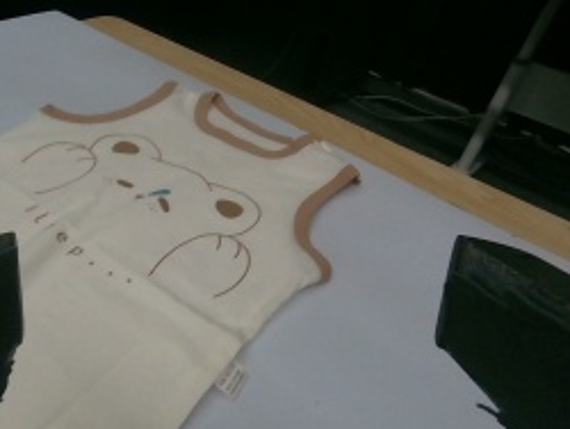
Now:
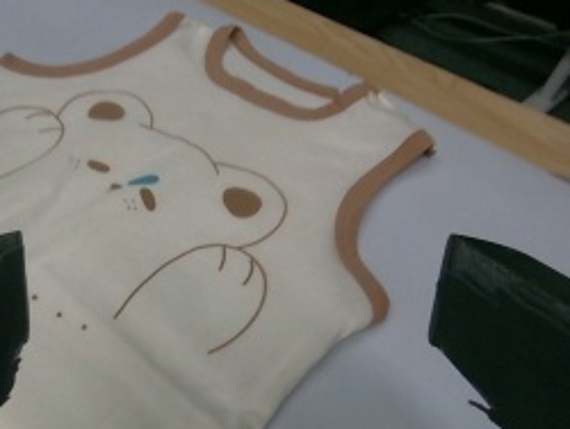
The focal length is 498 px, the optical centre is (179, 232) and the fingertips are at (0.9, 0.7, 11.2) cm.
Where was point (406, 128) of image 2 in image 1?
[340, 164]
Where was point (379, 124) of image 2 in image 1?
[321, 161]
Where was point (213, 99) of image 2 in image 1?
[203, 142]
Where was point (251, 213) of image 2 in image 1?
[236, 215]
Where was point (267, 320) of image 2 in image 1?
[252, 278]
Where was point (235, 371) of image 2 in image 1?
[232, 306]
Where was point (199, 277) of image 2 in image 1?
[204, 252]
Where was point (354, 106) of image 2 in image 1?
[304, 149]
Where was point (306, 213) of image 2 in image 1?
[274, 216]
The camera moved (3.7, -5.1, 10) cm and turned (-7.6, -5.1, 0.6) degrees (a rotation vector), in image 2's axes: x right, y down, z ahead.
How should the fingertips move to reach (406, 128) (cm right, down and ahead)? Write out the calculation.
Match in image 1: (340, 164)
Lens distortion: small
Corrected for the turn = (340, 164) rotated by (7.6, 5.1, -0.6) degrees = (395, 89)
Disparity in y = 89 − 128 = -39 px
Pixels from centre = 89 − 232 = -143 px
Depth = (focal length × move down − pixels from centre × move ahead) ÷ disparity = (498 × (-5.1) − (-143) × 10) ÷ (-39) = (-2539.8 − (-1430)) ÷ (-39) = -1109.8 ÷ (-39) = 28.5 cm
Right of the camera = (x − centre x) × depth ÷ focal length = (406 − 179) × 28.5 ÷ 498 = 13.0 cm
Down from the camera = (y − centre y) × depth ÷ focal length = (128 − 232) × 28.5 ÷ 498 = -6.0 cm
From the fingertips = (right, down, depth) − fingertips = (13.0, -6.0, 28.5) − (0.9, 0.7, 11.2) = (12.1, -6.7, 17.3) cm
Would closing now pinch that exact spot? no
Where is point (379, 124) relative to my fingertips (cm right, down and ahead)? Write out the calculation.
Match in image 1: (321, 161)
Lens distortion: small
Corrected for the turn = (321, 161) rotated by (7.6, 5.1, -0.6) degrees = (374, 87)
Disparity in y = 87 − 124 = -37 px
Pixels from centre = 87 − 232 = -145 px
Depth = (focal length × move down − pixels from centre × move ahead) ÷ disparity = (498 × (-5.1) − (-145) × 10) ÷ (-37) = (-2539.8 − (-1450)) ÷ (-37) = -1089.8 ÷ (-37) = 29.5 cm
Right of the camera ≈ 12.0 cm
Down from the camera ≈ -6.4 cm
From the fingertips = (right, down, depth) − fingertips = (12.0, -6.4, 29.5) − (0.9, 0.7, 11.2) = (11.1, -7.1, 18.3) cm
Would closing now pinch that exact spot? no
